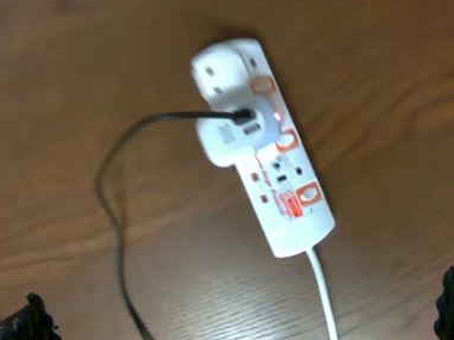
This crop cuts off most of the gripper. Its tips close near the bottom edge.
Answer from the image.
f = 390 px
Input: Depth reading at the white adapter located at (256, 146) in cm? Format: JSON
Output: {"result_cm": 32.9}
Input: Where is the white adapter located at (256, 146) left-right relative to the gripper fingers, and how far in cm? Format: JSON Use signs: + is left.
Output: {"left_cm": -1.8}
